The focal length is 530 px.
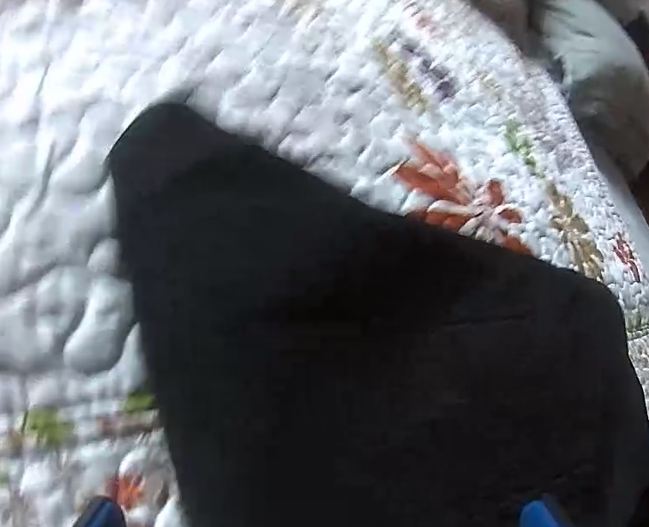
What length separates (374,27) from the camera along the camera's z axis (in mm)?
449

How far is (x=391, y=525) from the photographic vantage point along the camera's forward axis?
0.543 ft

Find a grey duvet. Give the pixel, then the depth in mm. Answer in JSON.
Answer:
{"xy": [578, 8], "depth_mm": 825}

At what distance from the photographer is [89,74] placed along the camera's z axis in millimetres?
209

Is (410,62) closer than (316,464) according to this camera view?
No

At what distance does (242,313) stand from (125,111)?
0.106 m

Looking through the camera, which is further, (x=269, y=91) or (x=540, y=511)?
(x=269, y=91)

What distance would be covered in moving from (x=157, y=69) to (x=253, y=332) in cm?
14.4

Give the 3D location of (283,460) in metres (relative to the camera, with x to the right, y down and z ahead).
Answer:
(-0.014, 0.064, 0.163)

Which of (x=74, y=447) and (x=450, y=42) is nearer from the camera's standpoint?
(x=74, y=447)

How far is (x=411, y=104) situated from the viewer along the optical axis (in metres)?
0.396

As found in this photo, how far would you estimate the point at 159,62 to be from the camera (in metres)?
0.241

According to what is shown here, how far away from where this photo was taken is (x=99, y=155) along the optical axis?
192 mm

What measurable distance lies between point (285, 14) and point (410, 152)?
5.31 inches

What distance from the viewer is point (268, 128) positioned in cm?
26.6

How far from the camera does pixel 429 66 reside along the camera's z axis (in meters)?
0.478

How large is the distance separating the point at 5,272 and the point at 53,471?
0.064 meters

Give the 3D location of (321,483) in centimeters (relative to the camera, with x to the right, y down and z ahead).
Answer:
(-0.1, 7.2, 16.4)
